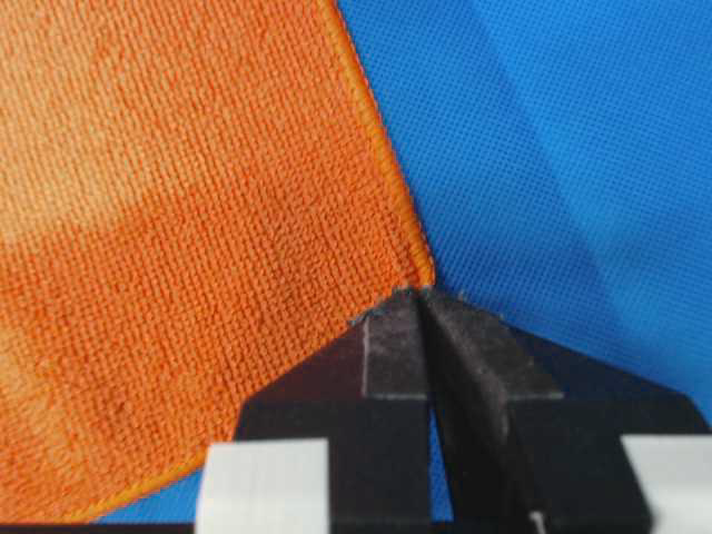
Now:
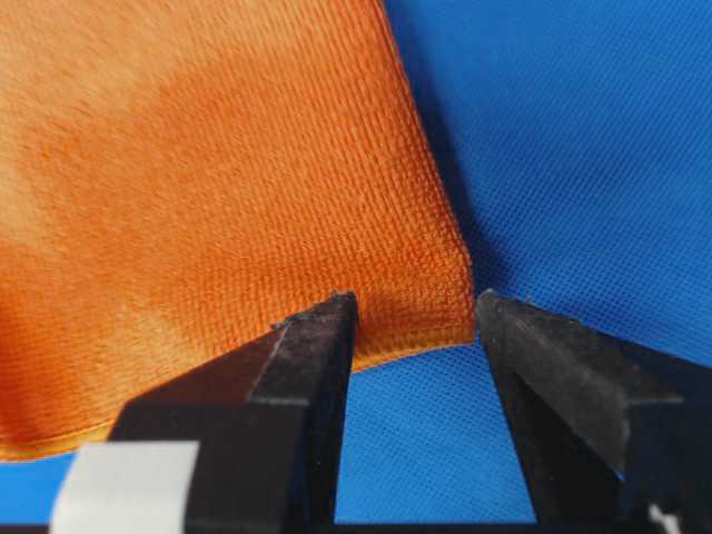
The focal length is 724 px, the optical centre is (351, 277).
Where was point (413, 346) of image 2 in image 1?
out of view
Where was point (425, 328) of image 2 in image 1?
out of view
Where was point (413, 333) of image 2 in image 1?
out of view
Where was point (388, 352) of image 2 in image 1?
out of view
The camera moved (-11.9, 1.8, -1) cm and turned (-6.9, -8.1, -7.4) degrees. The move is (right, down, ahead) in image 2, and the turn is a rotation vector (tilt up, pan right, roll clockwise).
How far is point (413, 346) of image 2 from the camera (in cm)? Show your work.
In image 1: out of view, so can't triangulate
Depth by eye ≈ 18.0 cm
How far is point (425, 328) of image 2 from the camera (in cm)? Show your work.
In image 1: out of view, so can't triangulate
Depth by eye ≈ 18.0 cm
